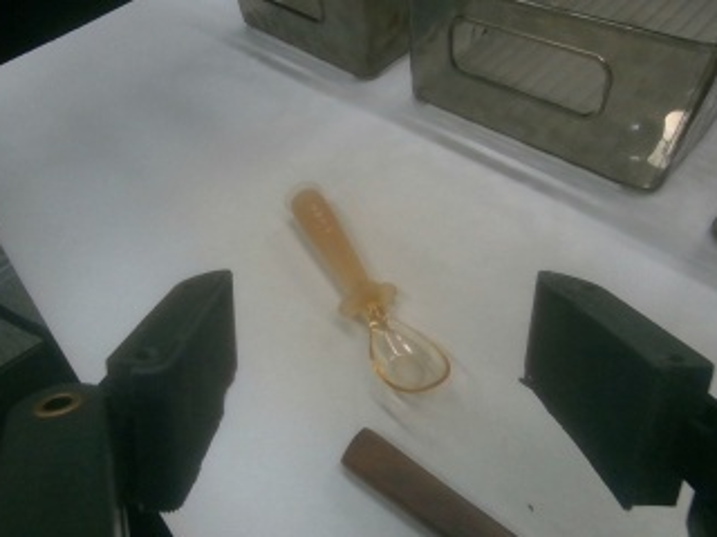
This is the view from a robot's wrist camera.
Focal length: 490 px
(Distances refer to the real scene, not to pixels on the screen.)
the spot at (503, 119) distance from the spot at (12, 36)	121.0 centimetres
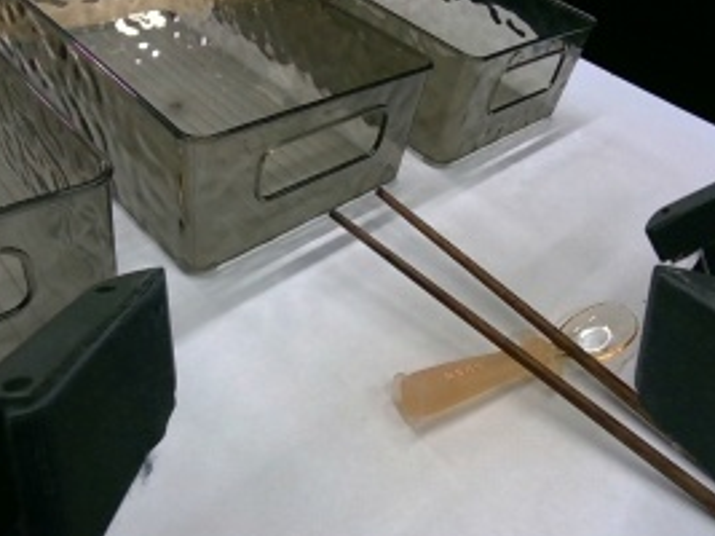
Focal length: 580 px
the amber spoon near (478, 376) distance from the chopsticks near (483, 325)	3.0 centimetres
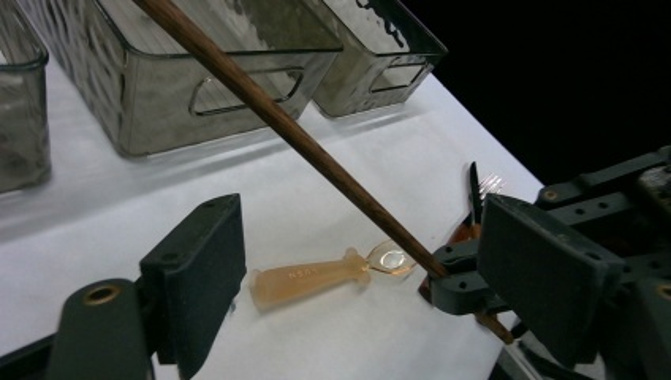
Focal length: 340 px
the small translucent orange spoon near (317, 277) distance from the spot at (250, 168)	9.2 centimetres
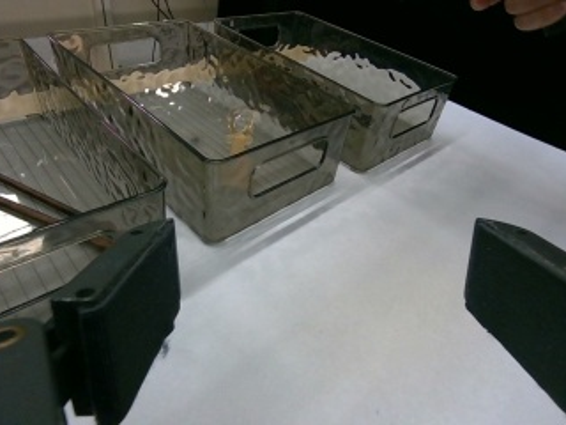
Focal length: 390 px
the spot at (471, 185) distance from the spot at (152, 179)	32.7 centimetres
